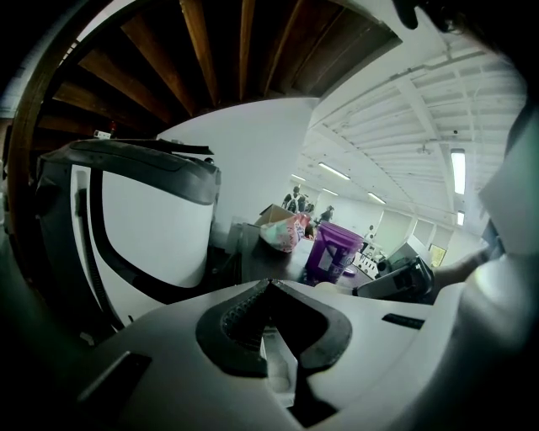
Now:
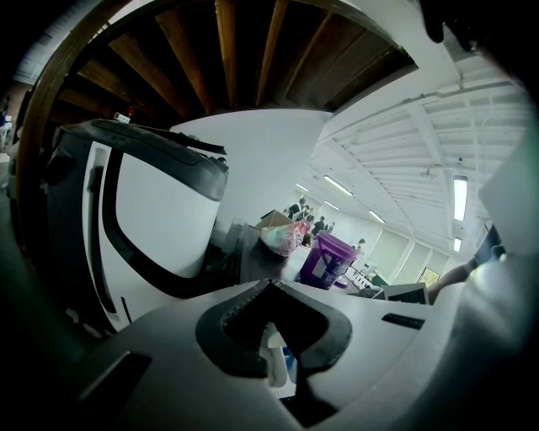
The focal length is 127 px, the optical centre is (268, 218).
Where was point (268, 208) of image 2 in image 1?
[265, 203]
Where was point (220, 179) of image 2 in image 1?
[208, 181]
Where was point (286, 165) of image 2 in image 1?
[279, 157]
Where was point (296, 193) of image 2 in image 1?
[293, 183]
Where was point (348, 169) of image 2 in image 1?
[342, 153]
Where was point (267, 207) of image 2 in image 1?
[265, 203]
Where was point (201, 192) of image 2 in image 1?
[189, 198]
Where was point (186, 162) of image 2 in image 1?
[168, 169]
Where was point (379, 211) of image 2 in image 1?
[378, 192]
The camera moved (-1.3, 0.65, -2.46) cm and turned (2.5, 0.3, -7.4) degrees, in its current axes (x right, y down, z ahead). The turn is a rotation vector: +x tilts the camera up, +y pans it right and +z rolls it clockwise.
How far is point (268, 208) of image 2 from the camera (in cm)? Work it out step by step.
Same point in image 1: (265, 203)
Lens distortion: small
Corrected for the turn = (265, 203) rotated by (-2.5, -0.3, 7.4) degrees = (266, 208)
Parallax in x = 266 - 268 = -2 px, too small to triangulate
Estimated depth ≈ 166.3 cm
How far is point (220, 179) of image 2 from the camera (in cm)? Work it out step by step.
Same point in image 1: (208, 181)
Lens distortion: small
Corrected for the turn = (208, 181) rotated by (-2.5, -0.3, 7.4) degrees = (213, 180)
Parallax in x = 213 - 220 = -7 px, too small to triangulate
Estimated depth ≈ 37.7 cm
